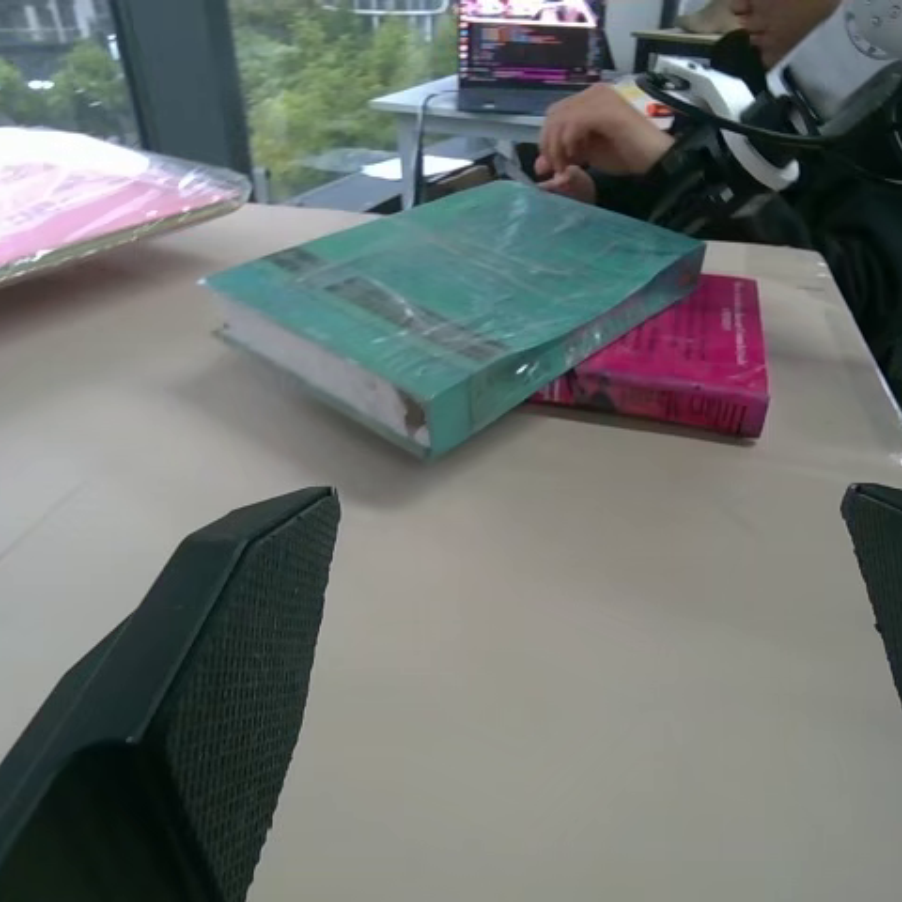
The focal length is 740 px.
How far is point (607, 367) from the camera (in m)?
0.382
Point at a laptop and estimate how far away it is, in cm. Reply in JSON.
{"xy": [530, 55], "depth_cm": 99.2}
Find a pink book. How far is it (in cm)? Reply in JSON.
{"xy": [688, 367], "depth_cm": 38.7}
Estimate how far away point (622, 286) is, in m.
0.402
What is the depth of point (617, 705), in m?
0.235
